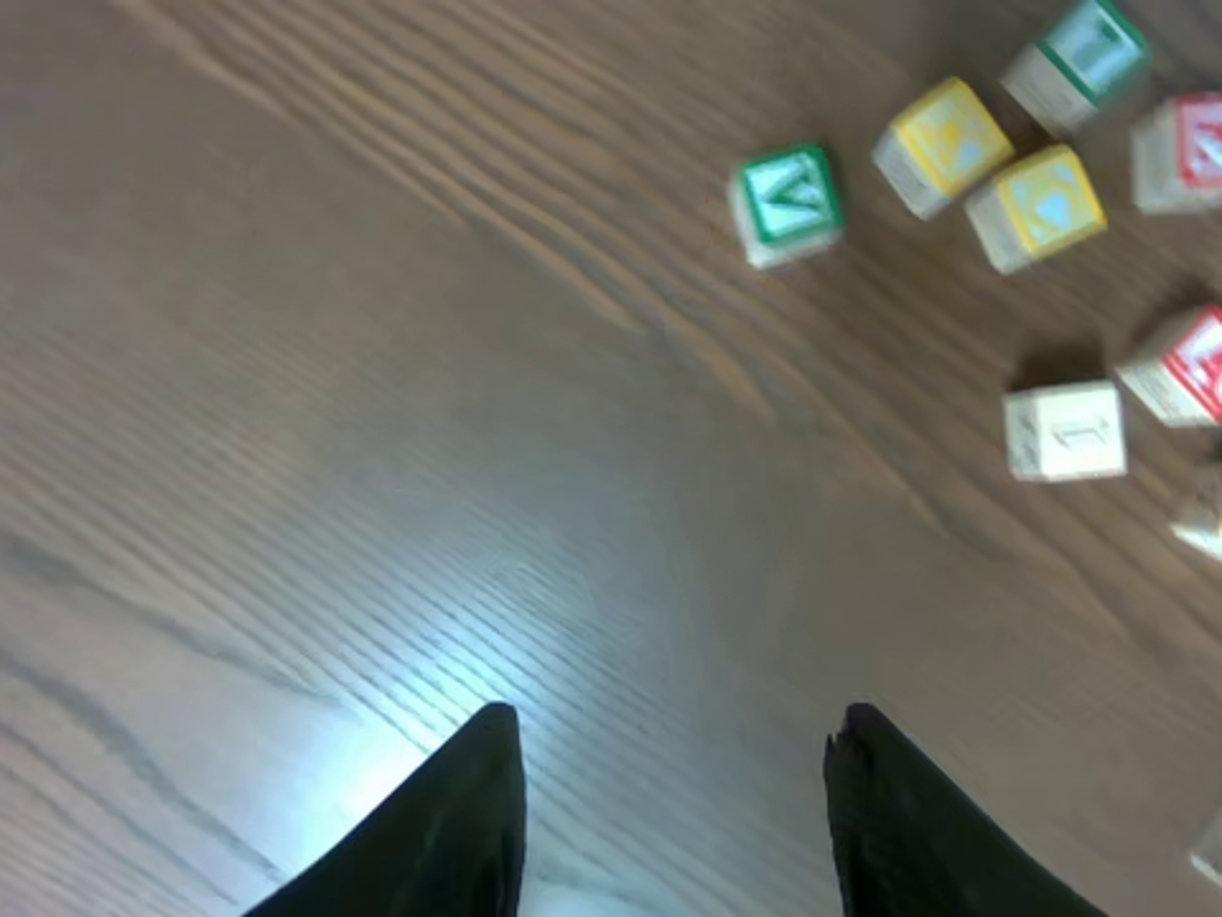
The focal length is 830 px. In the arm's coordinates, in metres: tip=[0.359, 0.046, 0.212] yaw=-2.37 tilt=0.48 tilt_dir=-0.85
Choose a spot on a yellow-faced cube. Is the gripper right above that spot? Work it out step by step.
Yellow-faced cube: at (1034, 212)
Going straight down, the gripper lands at: (650, 559)
Gap right in the picture ≈ 0.132 m
Gap up in the picture ≈ 0.124 m
Picture right, in the arm's axes = (cos(yaw), sin(yaw)) = (cos(-2.37), sin(-2.37)) = (-0.717, -0.697)
Picture up, in the arm's axes = (-sin(yaw), cos(yaw)) = (0.697, -0.717)
Move = gap right * picture right + gap up * picture up = 0.132 * (-0.717, -0.697) + 0.124 * (0.697, -0.717) = (-0.008, -0.181) m
Target = tip + move = (0.359, 0.046) + (-0.008, -0.181) = (0.351, -0.135) m
Length of the move = sqrt((-0.008)^2 + (-0.181)^2) = 0.181 m
Lined up (within 0.02 m)? 0.181 >= 0.02, so no
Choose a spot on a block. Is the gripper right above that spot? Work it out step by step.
Block: at (945, 143)
Going straight down, the gripper lands at: (650, 559)
Gap right in the picture ≈ 0.101 m
Gap up in the picture ≈ 0.148 m
Picture right, in the arm's axes = (cos(yaw), sin(yaw)) = (cos(-2.37), sin(-2.37)) = (-0.717, -0.697)
Picture up, in the arm's axes = (-sin(yaw), cos(yaw)) = (0.697, -0.717)
Move = gap right * picture right + gap up * picture up = 0.101 * (-0.717, -0.697) + 0.148 * (0.697, -0.717) = (0.031, -0.177) m
Target = tip + move = (0.359, 0.046) + (0.031, -0.177) = (0.390, -0.131) m
Length of the move = sqrt(0.031^2 + (-0.177)^2) = 0.180 m
Lined up (within 0.02 m)? 0.180 >= 0.02, so no
